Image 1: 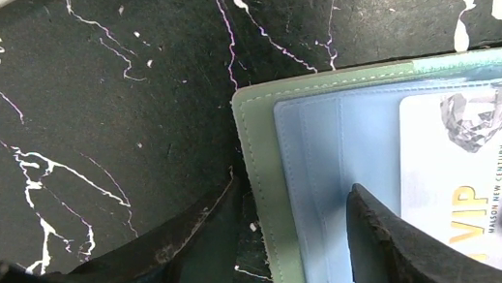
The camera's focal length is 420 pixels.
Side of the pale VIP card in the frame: right.
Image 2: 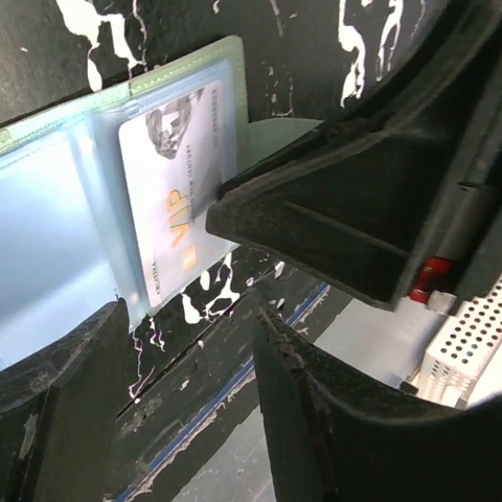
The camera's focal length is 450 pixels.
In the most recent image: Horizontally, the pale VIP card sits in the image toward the left.
